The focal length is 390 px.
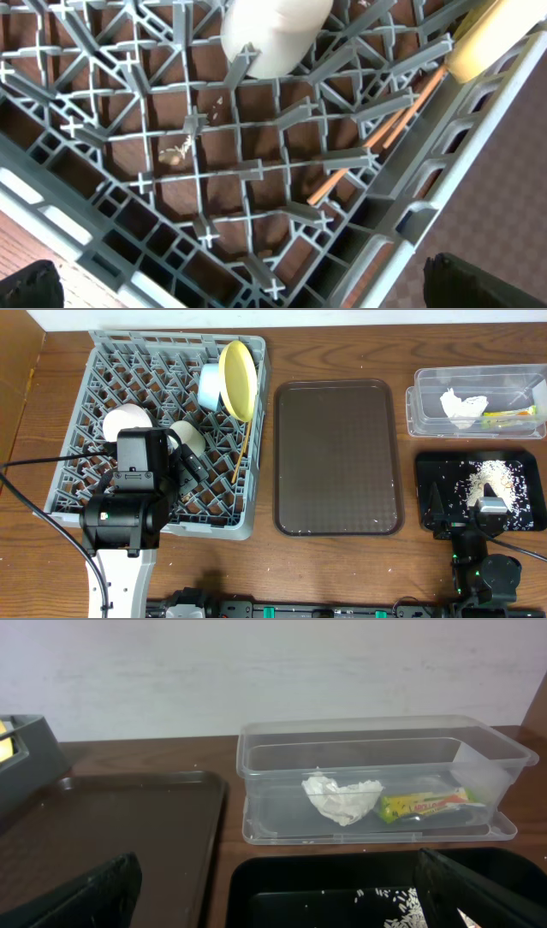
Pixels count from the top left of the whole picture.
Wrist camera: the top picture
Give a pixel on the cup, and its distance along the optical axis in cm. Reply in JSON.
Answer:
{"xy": [279, 10], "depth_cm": 23.7}

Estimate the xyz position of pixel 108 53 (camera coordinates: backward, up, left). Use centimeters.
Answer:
(-29.8, 8.1, 13.4)

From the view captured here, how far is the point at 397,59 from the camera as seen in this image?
36.5cm

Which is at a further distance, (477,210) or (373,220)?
(477,210)

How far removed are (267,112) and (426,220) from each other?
6.02 inches

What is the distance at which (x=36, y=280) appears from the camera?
0.081 metres

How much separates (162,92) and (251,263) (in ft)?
0.520

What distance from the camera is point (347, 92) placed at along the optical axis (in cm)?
35.2

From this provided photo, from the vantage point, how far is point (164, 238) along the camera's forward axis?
308mm

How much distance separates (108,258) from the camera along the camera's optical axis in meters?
0.236

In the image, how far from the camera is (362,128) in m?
0.348

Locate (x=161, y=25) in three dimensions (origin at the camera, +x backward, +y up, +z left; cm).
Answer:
(-31.2, 10.8, 9.4)

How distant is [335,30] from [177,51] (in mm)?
143

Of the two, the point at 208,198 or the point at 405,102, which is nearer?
the point at 405,102

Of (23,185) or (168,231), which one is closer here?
(23,185)

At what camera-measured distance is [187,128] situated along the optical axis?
0.977ft

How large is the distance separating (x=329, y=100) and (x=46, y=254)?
0.272 m

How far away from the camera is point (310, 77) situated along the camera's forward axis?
32.9 cm
